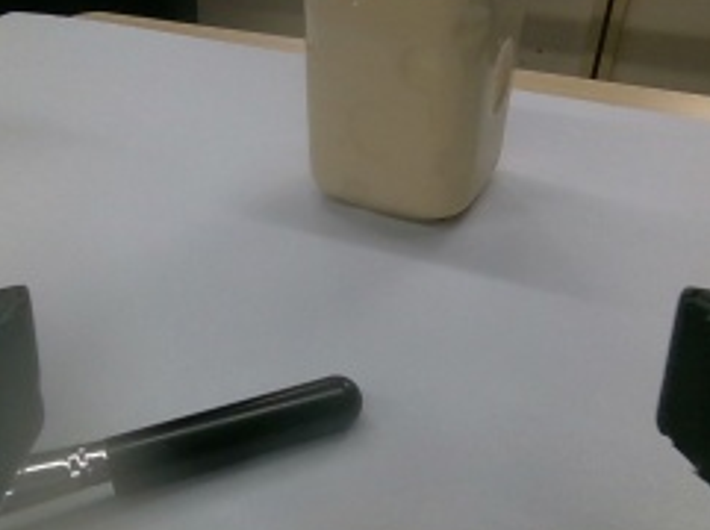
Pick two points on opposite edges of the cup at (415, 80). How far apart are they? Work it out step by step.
Actual span ≈ 8.9 cm
Opposite edges: (307, 80), (508, 80)
Apparent span = 508 − 307 = 201 px
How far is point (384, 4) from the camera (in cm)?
24.9
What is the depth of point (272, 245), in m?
0.29
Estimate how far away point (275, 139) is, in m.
0.39
